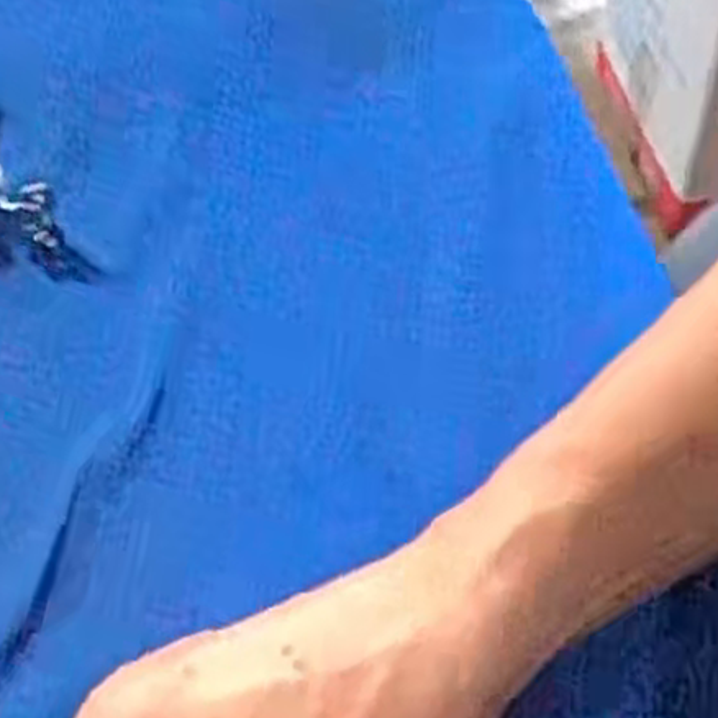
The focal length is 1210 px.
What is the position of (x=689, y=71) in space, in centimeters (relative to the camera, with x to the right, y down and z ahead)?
(38.7, -33.6, 139.3)

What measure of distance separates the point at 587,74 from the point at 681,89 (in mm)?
117

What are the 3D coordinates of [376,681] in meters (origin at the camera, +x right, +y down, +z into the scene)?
(0.004, 0.071, 0.277)

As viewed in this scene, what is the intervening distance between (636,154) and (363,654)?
120.3 cm

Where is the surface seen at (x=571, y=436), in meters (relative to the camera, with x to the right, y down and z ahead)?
(0.056, 0.020, 0.319)

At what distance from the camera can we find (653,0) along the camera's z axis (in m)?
1.290

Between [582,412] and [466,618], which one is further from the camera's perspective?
[582,412]

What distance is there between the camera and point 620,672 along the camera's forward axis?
36.5 cm

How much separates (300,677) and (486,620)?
46 millimetres

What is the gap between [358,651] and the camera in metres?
0.280

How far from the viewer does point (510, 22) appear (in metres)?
0.531

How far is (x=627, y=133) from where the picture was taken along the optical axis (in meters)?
1.368

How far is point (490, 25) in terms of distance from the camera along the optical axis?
1.743 feet

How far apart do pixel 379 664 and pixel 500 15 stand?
0.340 m

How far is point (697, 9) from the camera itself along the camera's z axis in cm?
127.1

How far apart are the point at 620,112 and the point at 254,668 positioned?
3.827 feet

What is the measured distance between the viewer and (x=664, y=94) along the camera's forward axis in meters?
1.330

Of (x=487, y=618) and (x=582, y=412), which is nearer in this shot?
(x=487, y=618)

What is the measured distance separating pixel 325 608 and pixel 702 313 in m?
0.141

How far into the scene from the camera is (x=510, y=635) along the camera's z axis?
0.295 m
